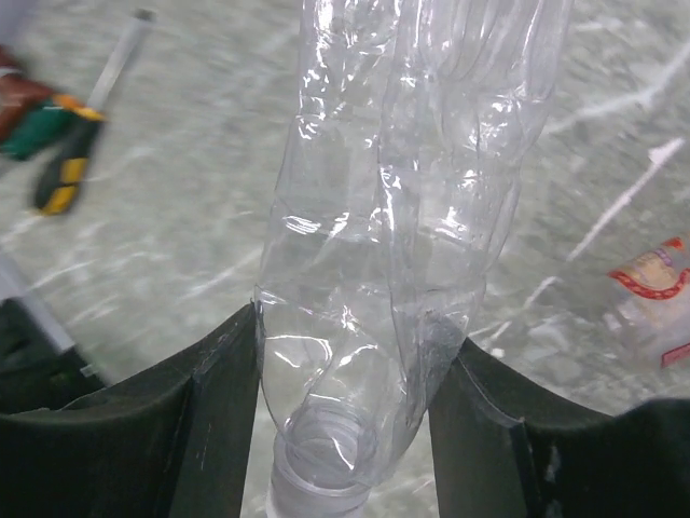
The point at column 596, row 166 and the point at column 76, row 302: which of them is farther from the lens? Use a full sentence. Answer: Comparing the point at column 596, row 166 with the point at column 76, row 302, the object at greater depth is the point at column 76, row 302.
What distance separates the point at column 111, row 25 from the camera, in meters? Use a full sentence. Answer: The point at column 111, row 25 sits 0.419 m from the camera.
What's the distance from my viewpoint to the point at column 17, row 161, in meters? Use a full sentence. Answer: The point at column 17, row 161 appears at a camera distance of 0.451 m.
